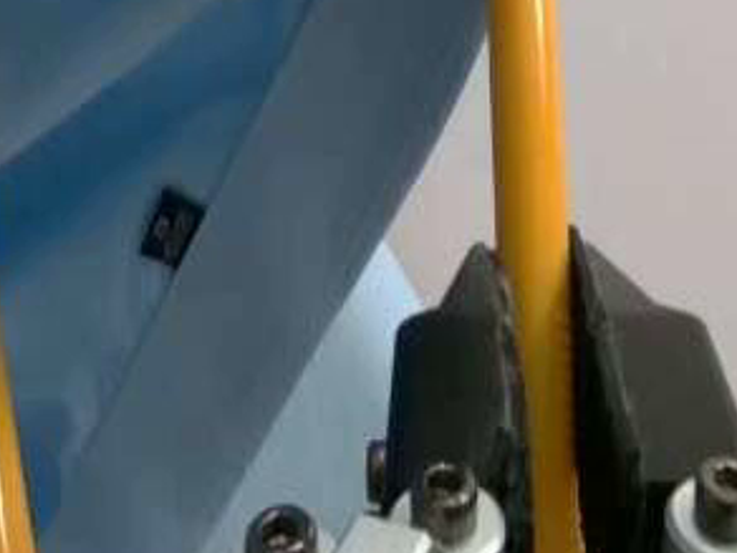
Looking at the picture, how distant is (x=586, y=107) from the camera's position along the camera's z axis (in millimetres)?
708

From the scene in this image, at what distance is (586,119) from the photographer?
70.4cm

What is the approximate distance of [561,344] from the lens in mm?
122

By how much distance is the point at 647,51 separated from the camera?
0.700 meters

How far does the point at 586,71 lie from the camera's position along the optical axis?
2.330 feet

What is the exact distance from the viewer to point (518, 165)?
126mm
